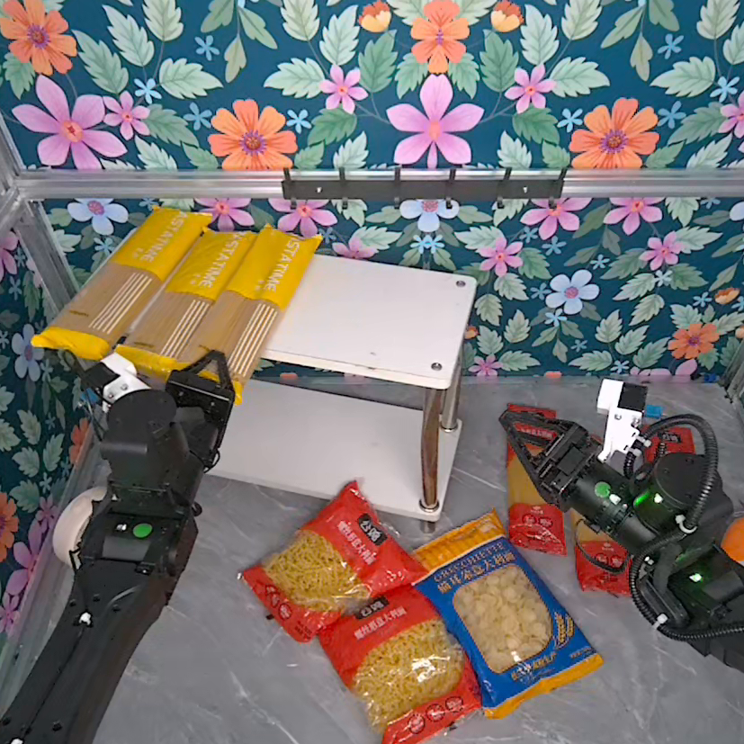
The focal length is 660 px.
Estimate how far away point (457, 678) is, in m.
0.832
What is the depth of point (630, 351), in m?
1.218
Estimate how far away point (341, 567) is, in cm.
93.6
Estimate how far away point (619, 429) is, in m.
0.678
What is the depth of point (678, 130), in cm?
90.2
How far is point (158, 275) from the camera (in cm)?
85.4
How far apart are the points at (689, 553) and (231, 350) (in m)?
0.514
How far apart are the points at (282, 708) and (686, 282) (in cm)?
92.4
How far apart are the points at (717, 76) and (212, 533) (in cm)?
95.0
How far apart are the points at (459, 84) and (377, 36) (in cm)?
12.0
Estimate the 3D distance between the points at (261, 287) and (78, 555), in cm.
40.6
